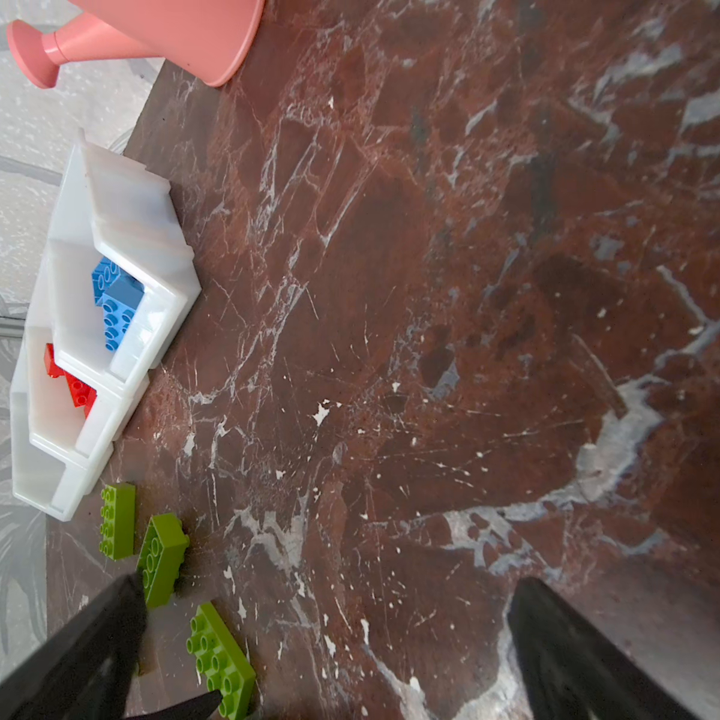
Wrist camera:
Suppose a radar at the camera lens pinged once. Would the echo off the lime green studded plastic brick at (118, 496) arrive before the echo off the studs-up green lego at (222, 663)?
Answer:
No
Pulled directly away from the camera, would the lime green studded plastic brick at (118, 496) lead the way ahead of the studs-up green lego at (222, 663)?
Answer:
Yes
